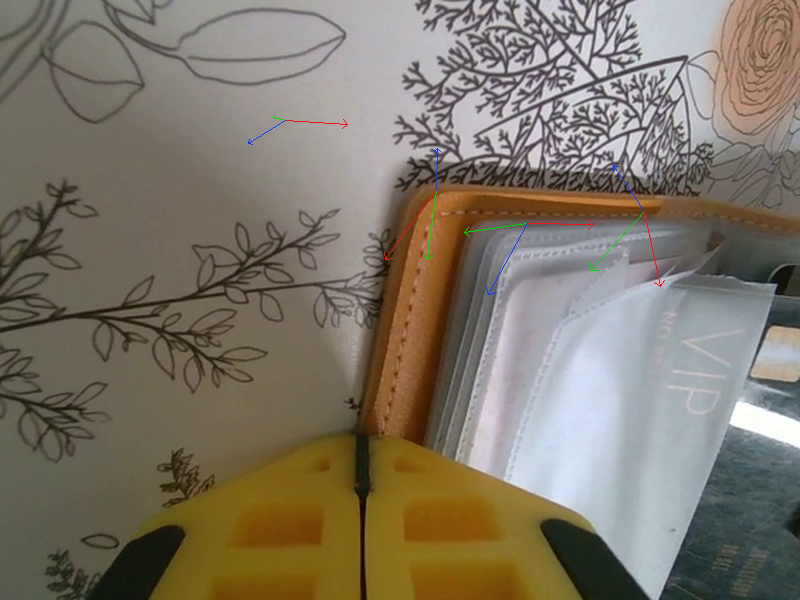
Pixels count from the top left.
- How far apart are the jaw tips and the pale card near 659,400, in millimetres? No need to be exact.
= 63
